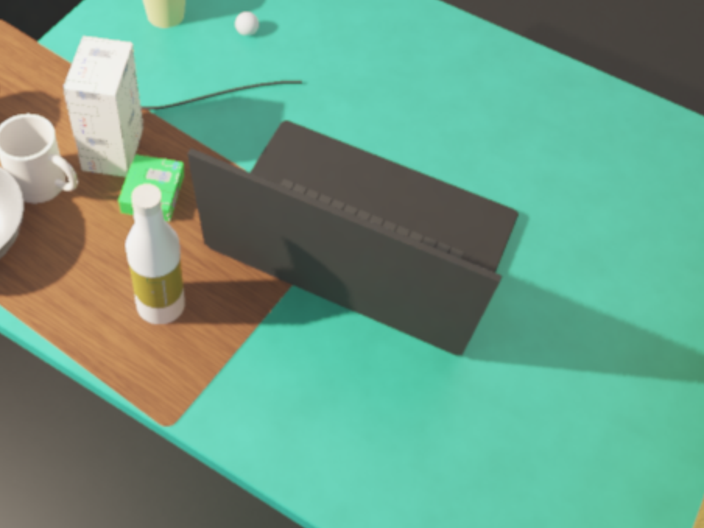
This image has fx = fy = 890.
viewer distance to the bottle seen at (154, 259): 0.98 metres
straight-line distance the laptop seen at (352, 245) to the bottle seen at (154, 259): 0.22 metres
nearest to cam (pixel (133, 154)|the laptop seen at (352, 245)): the laptop seen at (352, 245)
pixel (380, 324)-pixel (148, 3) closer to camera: pixel (380, 324)
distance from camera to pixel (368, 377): 1.10 metres
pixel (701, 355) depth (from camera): 1.17 metres
